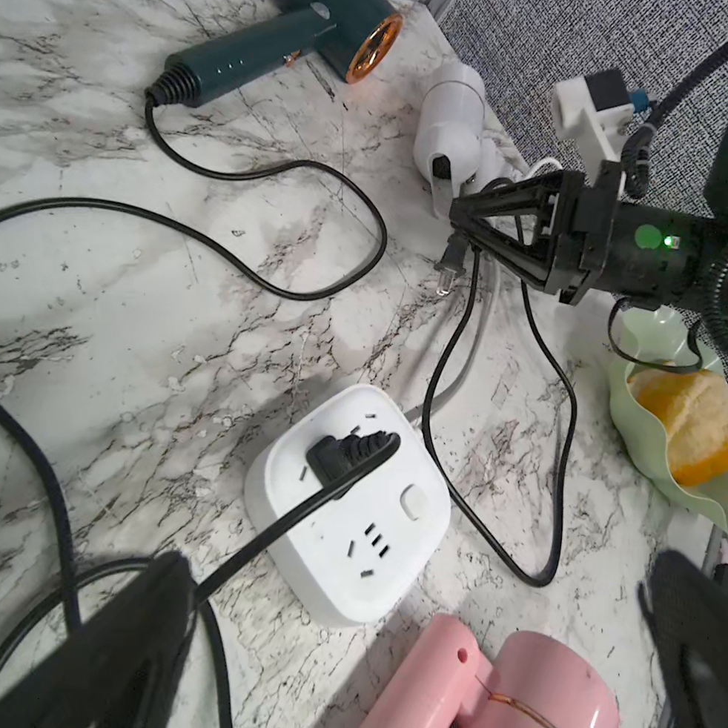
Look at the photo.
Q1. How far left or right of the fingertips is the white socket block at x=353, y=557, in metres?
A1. 0.027 metres to the left

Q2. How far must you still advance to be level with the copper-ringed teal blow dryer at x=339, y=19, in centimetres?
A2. 41.8 centimetres

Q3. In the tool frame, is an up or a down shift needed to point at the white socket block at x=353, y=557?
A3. down

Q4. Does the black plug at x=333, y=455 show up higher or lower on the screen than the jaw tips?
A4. higher

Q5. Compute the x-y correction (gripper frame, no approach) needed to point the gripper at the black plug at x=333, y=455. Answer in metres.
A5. 0.037 metres to the left, 0.086 metres down

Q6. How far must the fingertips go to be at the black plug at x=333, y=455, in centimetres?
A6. 15.2 centimetres

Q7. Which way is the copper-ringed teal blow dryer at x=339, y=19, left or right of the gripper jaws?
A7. left

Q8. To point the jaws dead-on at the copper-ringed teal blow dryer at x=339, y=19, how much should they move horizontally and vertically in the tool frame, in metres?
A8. 0.061 metres to the left, 0.091 metres up

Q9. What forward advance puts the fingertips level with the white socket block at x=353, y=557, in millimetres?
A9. 99 millimetres

